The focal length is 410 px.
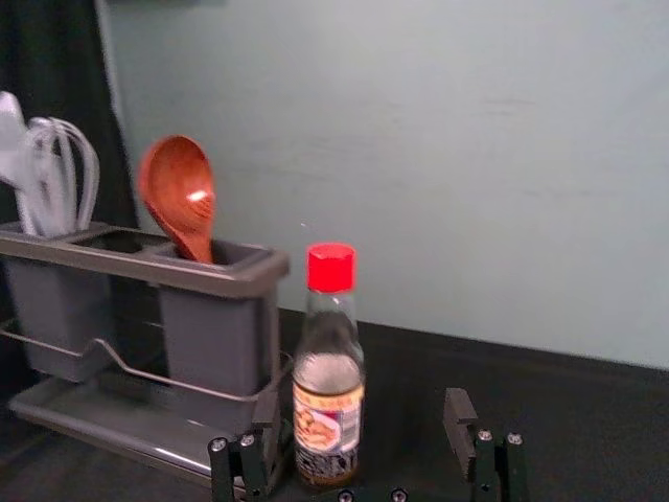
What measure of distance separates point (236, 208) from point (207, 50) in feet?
1.024

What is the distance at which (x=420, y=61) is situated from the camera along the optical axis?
69.1 cm

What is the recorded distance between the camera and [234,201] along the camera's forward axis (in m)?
0.872

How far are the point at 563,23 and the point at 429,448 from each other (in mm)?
645

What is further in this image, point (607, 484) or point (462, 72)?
point (462, 72)

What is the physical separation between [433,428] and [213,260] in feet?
0.754

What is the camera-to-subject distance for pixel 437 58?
68.3 centimetres

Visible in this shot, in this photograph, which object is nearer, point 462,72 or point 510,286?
point 462,72

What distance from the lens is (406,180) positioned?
75.7 cm

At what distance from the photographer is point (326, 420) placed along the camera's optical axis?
255mm

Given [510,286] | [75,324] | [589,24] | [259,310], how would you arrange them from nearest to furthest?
[259,310] → [75,324] → [589,24] → [510,286]

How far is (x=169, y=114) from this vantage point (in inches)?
33.75

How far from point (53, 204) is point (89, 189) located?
0.086ft

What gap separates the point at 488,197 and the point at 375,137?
0.746 ft

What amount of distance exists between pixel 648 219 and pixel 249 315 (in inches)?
27.79

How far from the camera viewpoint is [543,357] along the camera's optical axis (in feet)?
1.478

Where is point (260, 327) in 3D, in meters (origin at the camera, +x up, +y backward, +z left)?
(-0.048, -0.259, 0.046)

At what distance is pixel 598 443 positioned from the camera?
1.089ft

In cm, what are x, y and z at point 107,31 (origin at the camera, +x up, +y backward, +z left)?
(44.9, -83.1, 46.2)

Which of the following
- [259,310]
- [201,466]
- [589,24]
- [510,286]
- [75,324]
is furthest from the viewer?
[510,286]

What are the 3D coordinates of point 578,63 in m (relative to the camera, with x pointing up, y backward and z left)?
(0.292, -0.630, -0.378)

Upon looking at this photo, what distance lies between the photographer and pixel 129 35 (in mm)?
831

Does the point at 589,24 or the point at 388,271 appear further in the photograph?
the point at 388,271
